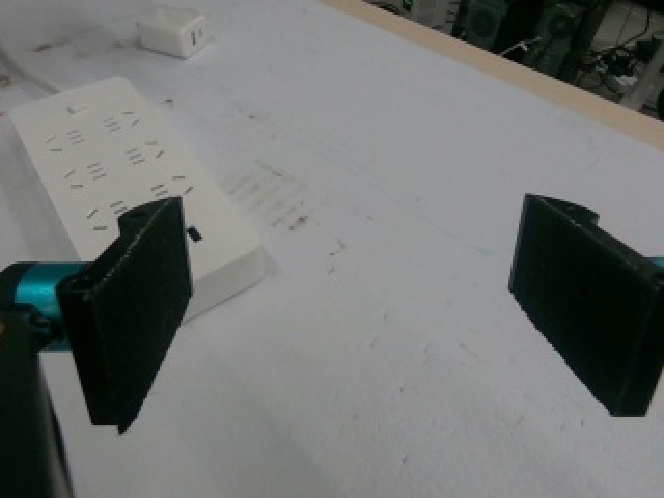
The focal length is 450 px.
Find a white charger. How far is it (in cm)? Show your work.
Location: (173, 30)
Edges: (139, 28), (209, 35)
Apparent size = √((209 − 139)² + (35 − 28)²) = 70 px
True size ≈ 6.5 cm
Depth = focal length × true size ÷ apparent size = 450 × 6.5 ÷ 70 = 41.8 cm
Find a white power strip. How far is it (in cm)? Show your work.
Location: (113, 158)
Edges: (73, 244), (190, 151)
Apparent size = √((190 − 73)² + (244 − 151)²) = 149 px
True size ≈ 9.2 cm
Depth = focal length × true size ÷ apparent size = 450 × 9.2 ÷ 149 = 27.8 cm
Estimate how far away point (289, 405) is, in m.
0.216
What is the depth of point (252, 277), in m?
0.254
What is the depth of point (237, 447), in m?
0.203
